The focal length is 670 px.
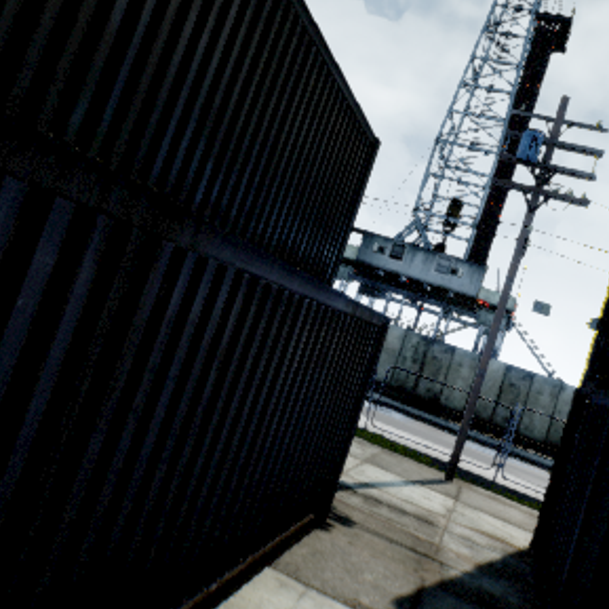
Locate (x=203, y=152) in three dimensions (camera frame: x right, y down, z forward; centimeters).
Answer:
(-99, -151, 644)

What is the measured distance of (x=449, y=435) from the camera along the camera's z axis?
28.9 m

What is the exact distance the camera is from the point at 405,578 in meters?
8.86

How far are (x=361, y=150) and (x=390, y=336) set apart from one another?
23.3m

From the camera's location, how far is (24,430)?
2921mm

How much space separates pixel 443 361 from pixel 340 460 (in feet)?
79.5

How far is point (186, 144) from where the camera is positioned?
239 inches

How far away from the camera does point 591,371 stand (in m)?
12.1

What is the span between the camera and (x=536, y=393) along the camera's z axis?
3203 cm

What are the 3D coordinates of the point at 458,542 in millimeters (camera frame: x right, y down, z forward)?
(2461, 3746, 11495)

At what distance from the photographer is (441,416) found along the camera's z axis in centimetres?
3305

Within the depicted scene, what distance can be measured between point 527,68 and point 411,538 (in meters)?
41.6

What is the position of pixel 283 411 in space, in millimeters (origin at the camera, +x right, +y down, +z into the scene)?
(-205, 979, 6551)

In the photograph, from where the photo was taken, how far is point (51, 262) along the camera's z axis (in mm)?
2701

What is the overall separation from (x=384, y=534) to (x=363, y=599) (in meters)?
2.79

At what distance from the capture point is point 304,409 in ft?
23.7

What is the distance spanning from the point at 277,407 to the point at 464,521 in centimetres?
816
